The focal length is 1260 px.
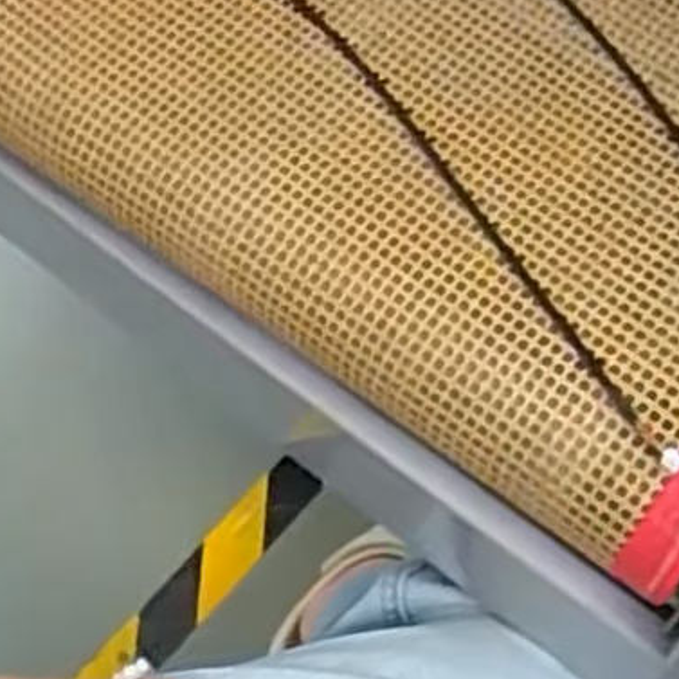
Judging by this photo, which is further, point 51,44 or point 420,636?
point 420,636

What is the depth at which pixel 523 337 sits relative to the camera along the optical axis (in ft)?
1.400

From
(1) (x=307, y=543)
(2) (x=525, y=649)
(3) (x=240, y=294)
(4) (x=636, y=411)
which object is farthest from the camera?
(1) (x=307, y=543)

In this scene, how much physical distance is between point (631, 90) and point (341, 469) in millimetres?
577

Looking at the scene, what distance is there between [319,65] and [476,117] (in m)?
0.063

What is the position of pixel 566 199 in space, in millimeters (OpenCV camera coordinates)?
(82, -51, 452)

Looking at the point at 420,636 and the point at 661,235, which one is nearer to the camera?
the point at 661,235

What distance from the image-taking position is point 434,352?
432mm

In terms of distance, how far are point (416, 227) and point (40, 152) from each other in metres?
0.154

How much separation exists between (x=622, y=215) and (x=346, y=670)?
219mm

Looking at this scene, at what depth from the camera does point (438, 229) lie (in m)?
0.448

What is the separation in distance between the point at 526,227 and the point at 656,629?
0.150 metres

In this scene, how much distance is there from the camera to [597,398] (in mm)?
415

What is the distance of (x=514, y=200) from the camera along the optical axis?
453 mm

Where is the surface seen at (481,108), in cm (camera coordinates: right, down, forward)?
(5.3, -8.6, 46.9)

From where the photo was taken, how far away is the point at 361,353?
44.5 cm

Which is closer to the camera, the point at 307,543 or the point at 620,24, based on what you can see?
the point at 620,24

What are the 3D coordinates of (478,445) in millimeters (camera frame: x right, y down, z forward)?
(48, 37, 433)

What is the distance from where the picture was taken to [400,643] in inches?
21.66

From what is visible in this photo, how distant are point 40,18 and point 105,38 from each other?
0.027 m

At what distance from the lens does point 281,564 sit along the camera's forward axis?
99.7 centimetres

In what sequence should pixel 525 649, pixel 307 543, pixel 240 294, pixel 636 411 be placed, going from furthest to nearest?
pixel 307 543 → pixel 525 649 → pixel 240 294 → pixel 636 411

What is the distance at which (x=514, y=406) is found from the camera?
42.2 cm
